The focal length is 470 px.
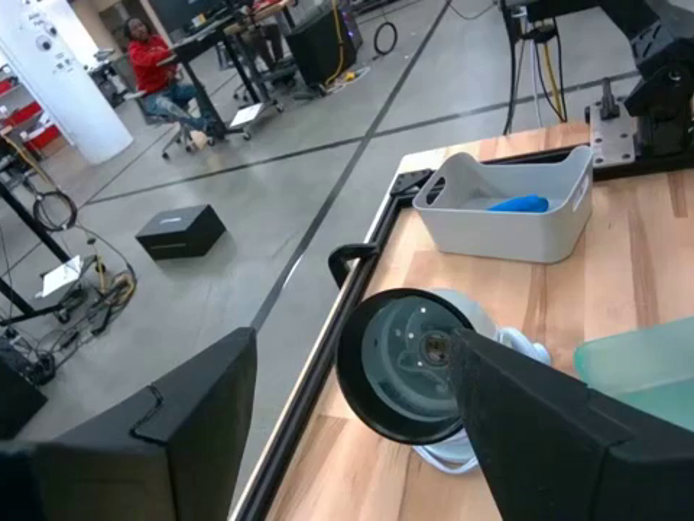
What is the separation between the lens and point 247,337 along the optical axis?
0.096m

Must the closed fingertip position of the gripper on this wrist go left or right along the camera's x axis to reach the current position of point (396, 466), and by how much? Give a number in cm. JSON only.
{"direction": "right", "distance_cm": 4.5}

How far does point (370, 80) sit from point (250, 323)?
2.662 meters

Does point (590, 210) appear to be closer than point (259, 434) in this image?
Yes

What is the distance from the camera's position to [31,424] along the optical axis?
2193 millimetres

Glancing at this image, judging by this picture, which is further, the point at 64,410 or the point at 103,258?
the point at 103,258

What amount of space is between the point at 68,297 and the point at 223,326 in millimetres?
1411

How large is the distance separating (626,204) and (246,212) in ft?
8.682

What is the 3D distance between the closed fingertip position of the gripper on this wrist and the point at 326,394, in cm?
46.0

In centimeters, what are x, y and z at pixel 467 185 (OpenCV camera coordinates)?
(17.4, -10.9, 69.9)

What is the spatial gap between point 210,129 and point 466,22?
243.2cm

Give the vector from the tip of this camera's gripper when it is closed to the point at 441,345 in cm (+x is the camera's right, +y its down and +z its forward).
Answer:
(7.0, 4.5, 25.6)

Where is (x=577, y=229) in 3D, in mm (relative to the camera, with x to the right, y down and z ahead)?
(269, -36, 570)

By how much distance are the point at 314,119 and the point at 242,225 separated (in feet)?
4.431

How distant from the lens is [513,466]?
0.081 m

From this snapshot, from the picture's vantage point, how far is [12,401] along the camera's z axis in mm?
2127

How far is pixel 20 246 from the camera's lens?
3900mm

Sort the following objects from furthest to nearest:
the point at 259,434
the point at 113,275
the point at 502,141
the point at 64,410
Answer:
the point at 113,275, the point at 64,410, the point at 259,434, the point at 502,141

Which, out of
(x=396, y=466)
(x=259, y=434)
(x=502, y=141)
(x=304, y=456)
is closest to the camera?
(x=396, y=466)

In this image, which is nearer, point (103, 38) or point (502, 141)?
point (502, 141)

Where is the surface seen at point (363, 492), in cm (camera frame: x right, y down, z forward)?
(1.5, 21.9, 44.0)

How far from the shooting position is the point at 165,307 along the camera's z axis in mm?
2537

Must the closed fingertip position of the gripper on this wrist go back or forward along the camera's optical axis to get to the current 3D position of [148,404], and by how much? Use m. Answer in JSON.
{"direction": "back", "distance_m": 0.044}

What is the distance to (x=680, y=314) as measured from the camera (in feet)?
1.517

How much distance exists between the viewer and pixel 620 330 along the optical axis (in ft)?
1.549

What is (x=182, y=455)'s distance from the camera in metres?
0.061

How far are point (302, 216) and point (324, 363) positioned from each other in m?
2.173
